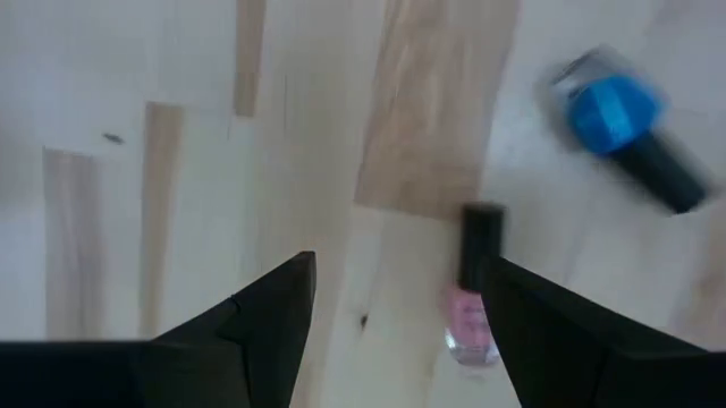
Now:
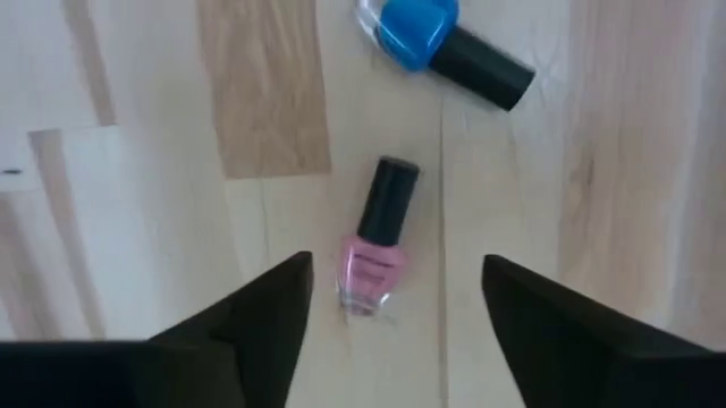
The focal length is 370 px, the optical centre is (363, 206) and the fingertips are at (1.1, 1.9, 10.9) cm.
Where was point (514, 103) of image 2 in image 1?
[683, 210]
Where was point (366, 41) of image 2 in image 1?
[550, 111]
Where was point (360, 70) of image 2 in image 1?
[530, 134]
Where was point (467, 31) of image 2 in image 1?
[660, 138]
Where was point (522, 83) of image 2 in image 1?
[692, 196]
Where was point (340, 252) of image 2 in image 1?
[448, 302]
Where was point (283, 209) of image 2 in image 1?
[404, 248]
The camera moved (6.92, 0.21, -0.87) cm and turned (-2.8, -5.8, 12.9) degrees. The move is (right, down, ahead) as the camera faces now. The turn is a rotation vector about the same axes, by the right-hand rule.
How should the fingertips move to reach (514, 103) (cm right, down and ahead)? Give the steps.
In image 1: (683, 210)
Lens distortion: small
Corrected for the turn = (683, 210) rotated by (2.8, 5.8, -12.9) degrees = (747, 108)
Parallax in x = 747 - 514 = 233 px
Pixels from centre = 747 - 363 = 384 px
Depth = (focal length × move right - pixels from centre × move ahead) / parallax = (370 × 6.92 - 384 × (-0.87)) / 233 = (2560.4 - (-334.08)) / 233 = 2894.48 / 233 = 12.4 cm
Right of the camera = (x - centre x) × depth / focal length = (514 - 363) × 12.4 / 370 = 5.1 cm
Down from the camera = (y - centre y) × depth / focal length = (103 - 206) × 12.4 / 370 = -3.5 cm
From the fingertips = (right, down, depth) - fingertips = (5.1, -3.5, 12.4) - (1.1, 1.9, 10.9) = (4.0, -5.4, 1.5) cm
Is that point where the fingertips would close? no
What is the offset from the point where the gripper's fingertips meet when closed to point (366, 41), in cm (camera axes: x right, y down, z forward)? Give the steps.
In image 1: (550, 111)
Lens distortion: small
Corrected for the turn = (550, 111) rotated by (2.8, 5.8, -12.9) degrees = (572, 39)
Parallax in x = 572 - 366 = 206 px
Pixels from centre = 572 - 363 = 209 px
Depth = (focal length × move right - pixels from centre × move ahead) / parallax = (370 × 6.92 - 209 × (-0.87)) / 206 = (2560.4 - (-181.83)) / 206 = 2742.23 / 206 = 13.3 cm
Right of the camera = (x - centre x) × depth / focal length = (366 - 363) × 13.3 / 370 = 0.1 cm
Down from the camera = (y - centre y) × depth / focal length = (41 - 206) × 13.3 / 370 = -5.9 cm
From the fingertips = (right, down, depth) - fingertips = (0.1, -5.9, 13.3) - (1.1, 1.9, 10.9) = (-1.0, -7.8, 2.4) cm
Is that point where the fingertips would close? no
